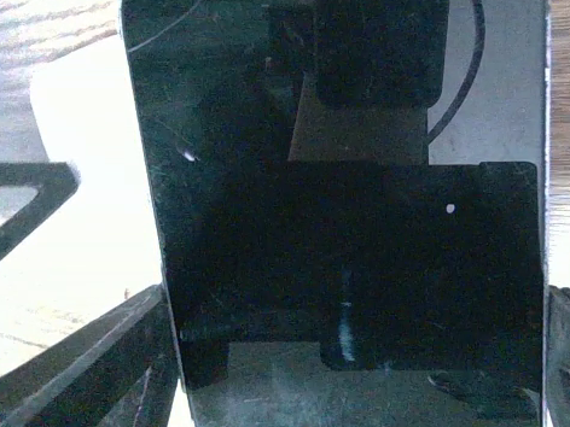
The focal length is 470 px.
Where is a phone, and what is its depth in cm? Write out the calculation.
Location: (344, 158)
Edge pixels: (147, 176), (546, 176)
Span in pixels = 546 - 147 = 399 px
Physical span: about 7.1 cm
Depth = focal length * physical span / span in pixels = 470 * 7.1 / 399 = 8.4 cm
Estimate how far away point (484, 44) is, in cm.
7.7
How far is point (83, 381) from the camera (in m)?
0.062
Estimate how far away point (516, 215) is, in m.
0.084
